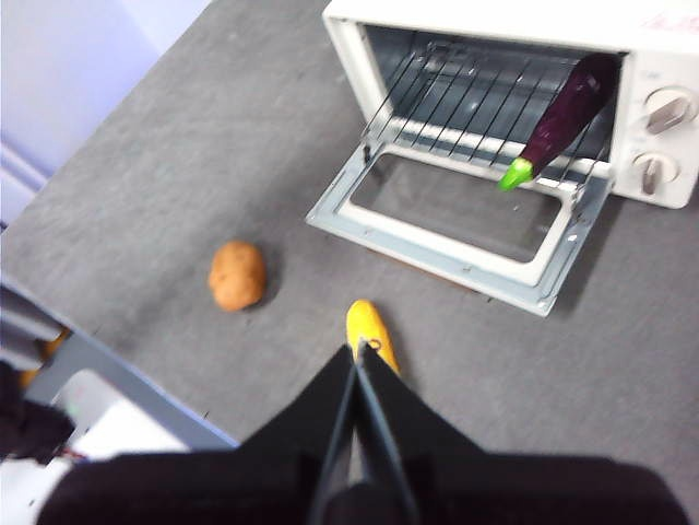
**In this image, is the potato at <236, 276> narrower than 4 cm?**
No.

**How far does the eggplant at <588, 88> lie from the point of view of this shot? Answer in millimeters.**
About 450 mm.

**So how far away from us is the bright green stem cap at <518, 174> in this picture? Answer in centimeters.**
About 45.6 cm.

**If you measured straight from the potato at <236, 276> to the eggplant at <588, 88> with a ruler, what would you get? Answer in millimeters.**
About 404 mm.

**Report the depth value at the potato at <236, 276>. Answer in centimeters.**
About 55.9 cm.

